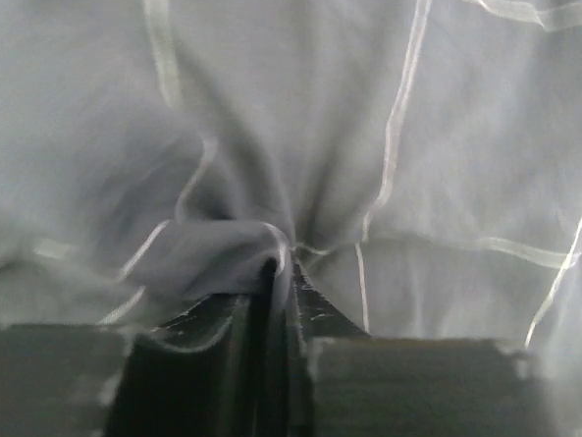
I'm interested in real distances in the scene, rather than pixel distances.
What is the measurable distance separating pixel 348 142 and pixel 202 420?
0.444 ft

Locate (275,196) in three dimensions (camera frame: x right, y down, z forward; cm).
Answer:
(-0.7, -0.9, 16.2)

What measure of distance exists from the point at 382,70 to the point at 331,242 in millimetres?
82

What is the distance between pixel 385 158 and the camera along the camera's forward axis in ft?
0.572

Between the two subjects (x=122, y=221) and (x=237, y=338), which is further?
(x=122, y=221)

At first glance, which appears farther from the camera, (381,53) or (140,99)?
(381,53)

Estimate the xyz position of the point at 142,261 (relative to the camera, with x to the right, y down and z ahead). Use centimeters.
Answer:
(-5.8, 1.7, 14.9)

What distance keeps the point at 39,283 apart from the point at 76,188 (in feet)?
0.126

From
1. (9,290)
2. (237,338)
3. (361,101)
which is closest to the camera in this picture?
(237,338)

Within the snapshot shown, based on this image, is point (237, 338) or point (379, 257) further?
point (379, 257)

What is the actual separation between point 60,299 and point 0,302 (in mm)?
21

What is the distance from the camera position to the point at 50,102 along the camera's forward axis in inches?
5.62

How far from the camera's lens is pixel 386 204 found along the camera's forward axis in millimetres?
175

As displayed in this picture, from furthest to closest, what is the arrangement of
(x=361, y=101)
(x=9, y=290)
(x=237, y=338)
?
(x=361, y=101) > (x=9, y=290) > (x=237, y=338)

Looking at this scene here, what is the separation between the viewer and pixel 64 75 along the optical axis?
0.143 meters

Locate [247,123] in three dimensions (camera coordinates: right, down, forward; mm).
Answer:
(-18, -39, 157)

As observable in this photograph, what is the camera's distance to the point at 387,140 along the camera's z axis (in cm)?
17.5

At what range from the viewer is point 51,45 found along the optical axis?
0.142 metres

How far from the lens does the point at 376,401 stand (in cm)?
3.0

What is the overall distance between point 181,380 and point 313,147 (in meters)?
0.134

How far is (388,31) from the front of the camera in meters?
0.175

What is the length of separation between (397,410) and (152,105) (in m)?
0.147

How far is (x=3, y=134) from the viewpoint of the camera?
0.457 ft
